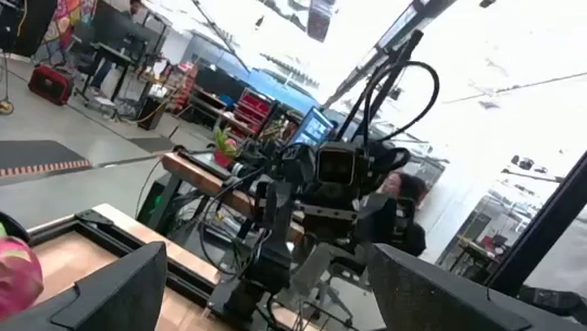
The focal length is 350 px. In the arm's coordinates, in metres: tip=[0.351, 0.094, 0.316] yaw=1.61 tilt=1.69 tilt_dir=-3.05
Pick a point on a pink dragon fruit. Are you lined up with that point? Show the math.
Pink dragon fruit: pixel (0, 281)
Spot straight below the gripper: below the image
Gap right in the image ≈ -0.191 m
Gap up in the image ≈ 0.261 m
Image right, in the arm's axes = (cos(yaw), sin(yaw)) = (cos(1.61), sin(1.61)) = (-0.039, 0.999)
Image up, in the arm's axes = (-sin(yaw), cos(yaw)) = (-0.999, -0.039)
Move = gap right · image right + gap up · image up = -0.191 · (-0.039, 0.999) + 0.261 · (-0.999, -0.039) = (-0.253, -0.201) m
Target = tip + move = (0.351, 0.094) + (-0.253, -0.201) = (0.098, -0.107) m
Length of the move = √((-0.253)² + (-0.201)²) = 0.323 m
Lined up (within 0.02 m)? 0.323 ≥ 0.02, so no
